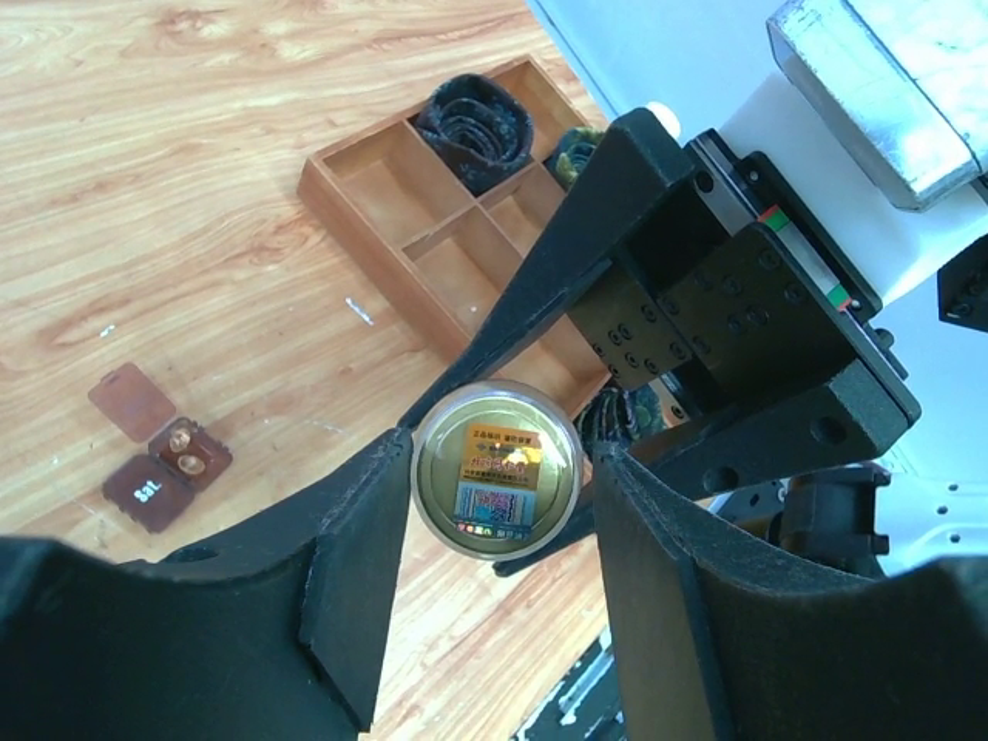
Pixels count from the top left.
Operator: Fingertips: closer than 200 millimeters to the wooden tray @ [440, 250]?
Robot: no
